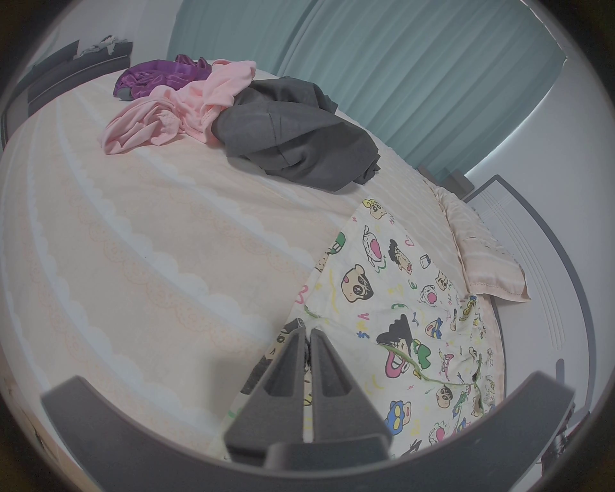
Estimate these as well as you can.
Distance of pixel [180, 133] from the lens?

0.164 meters

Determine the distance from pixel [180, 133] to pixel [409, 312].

0.378 meters

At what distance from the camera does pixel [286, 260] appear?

0.152 meters

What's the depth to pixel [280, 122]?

0.150 meters

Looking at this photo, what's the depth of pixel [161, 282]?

0.094 meters

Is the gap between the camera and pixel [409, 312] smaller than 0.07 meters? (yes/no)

no

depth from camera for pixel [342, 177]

0.230 meters

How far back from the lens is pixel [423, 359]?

0.142 meters

